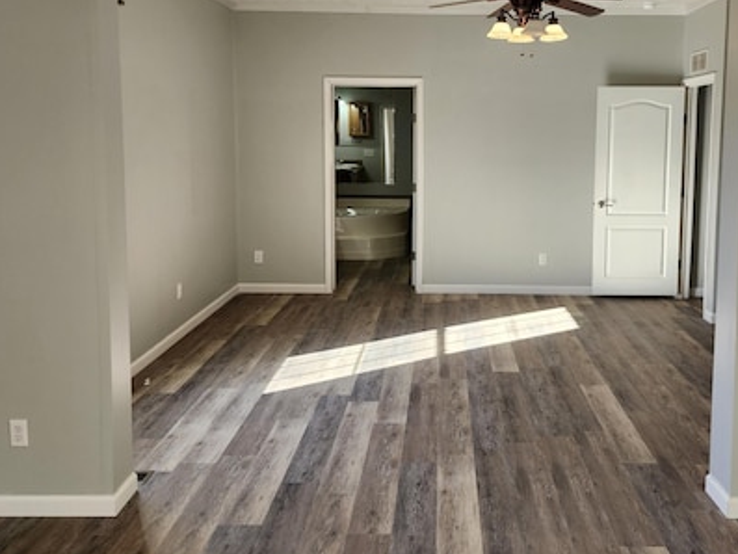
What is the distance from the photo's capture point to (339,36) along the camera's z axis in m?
6.56

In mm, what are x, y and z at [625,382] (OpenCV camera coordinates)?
(1650, 673, 4377)

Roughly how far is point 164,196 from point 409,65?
267 centimetres

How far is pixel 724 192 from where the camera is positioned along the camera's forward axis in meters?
2.74

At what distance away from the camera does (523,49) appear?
633cm

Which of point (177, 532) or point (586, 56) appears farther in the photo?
point (586, 56)

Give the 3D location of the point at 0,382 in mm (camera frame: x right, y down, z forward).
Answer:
(-1455, 407, 3030)

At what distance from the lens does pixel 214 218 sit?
6.32 m

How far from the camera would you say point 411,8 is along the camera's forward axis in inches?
249

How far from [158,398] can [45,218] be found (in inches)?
68.8

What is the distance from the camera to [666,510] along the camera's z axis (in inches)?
113

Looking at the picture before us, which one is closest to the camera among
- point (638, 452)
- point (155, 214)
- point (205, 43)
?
point (638, 452)

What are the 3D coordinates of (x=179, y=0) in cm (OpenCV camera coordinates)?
(-143, -211, 533)

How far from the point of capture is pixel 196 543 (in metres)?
2.83

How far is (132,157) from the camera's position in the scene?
183 inches

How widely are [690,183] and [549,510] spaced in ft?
14.7

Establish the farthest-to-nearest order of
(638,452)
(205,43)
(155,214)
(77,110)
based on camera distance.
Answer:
(205,43), (155,214), (638,452), (77,110)

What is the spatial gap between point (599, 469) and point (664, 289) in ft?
12.3

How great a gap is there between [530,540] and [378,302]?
4.04 metres

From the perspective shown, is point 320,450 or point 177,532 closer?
point 177,532

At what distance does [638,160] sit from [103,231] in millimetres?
5043

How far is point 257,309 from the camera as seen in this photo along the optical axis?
647 cm

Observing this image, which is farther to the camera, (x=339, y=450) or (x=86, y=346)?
(x=339, y=450)
